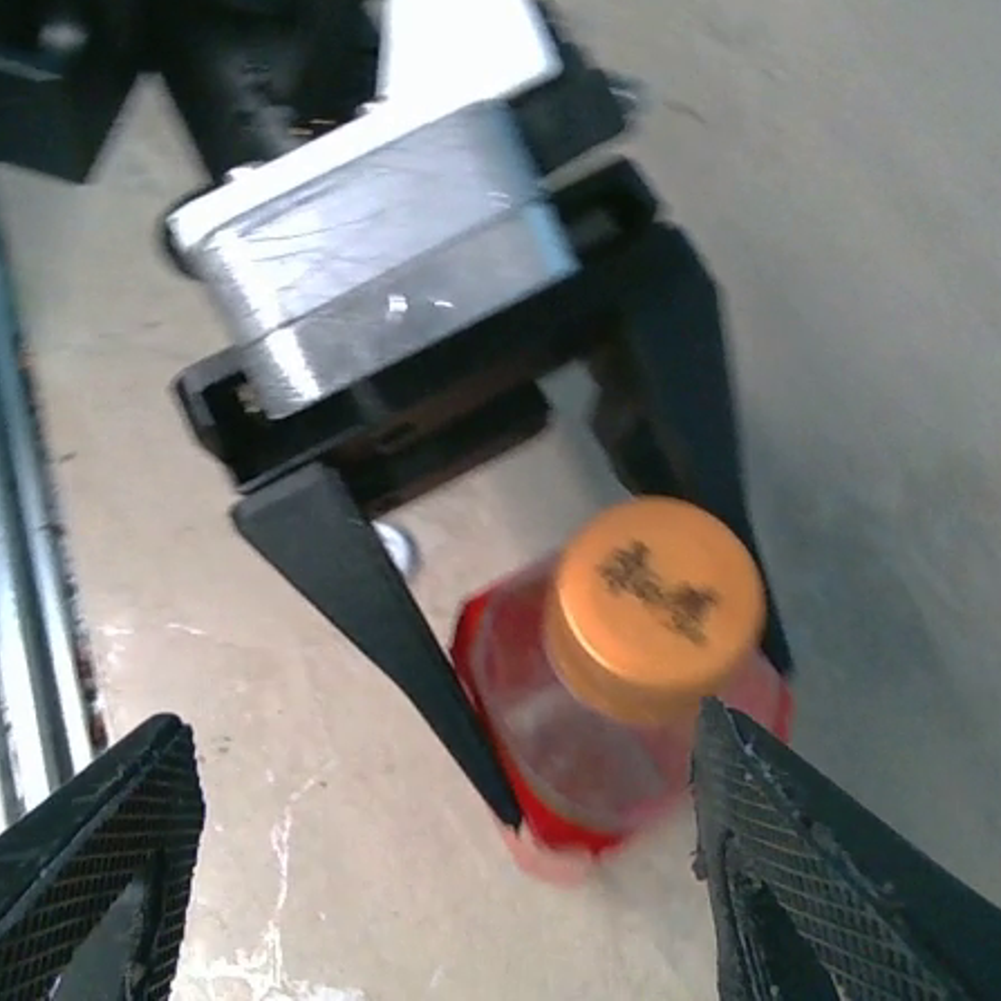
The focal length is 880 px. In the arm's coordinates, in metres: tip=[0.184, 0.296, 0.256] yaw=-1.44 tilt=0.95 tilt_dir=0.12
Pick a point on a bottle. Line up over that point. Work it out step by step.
Bottle: pixel (592, 655)
Going straight down, the gripper lands at: (445, 859)
Error right in the picture ≈ 0.020 m
Error up in the picture ≈ 0.016 m
Picture right, in the arm's axes = (cos(yaw), sin(yaw)) = (cos(-1.44), sin(-1.44)) = (0.130, -0.991)
Picture up, in the arm's axes = (-sin(yaw), cos(yaw)) = (0.991, 0.130)
Move = error right · picture right + error up · picture up = 0.020 · (0.130, -0.991) + 0.016 · (0.991, 0.130) = (0.018, -0.018) m
Target = tip + move = (0.184, 0.296) + (0.018, -0.018) = (0.202, 0.278) m
Distance to move = √(0.018² + (-0.018)²) = 0.025 m
Lined up before moving (within 0.02 m)? 0.025 ≥ 0.02, so no
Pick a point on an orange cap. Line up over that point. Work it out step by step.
Orange cap: pixel (657, 610)
Going straight down, the gripper lands at: (445, 859)
Error right in the picture ≈ 0.030 m
Error up in the picture ≈ 0.023 m
Picture right, in the arm's axes = (cos(yaw), sin(yaw)) = (cos(-1.44), sin(-1.44)) = (0.130, -0.991)
Picture up, in the arm's axes = (-sin(yaw), cos(yaw)) = (0.991, 0.130)
Move = error right · picture right + error up · picture up = 0.030 · (0.130, -0.991) + 0.023 · (0.991, 0.130) = (0.027, -0.027) m
Target = tip + move = (0.184, 0.296) + (0.027, -0.027) = (0.211, 0.269) m
Distance to move = √(0.027² + (-0.027)²) = 0.038 m
Lined up before moving (within 0.02 m)? 0.038 ≥ 0.02, so no
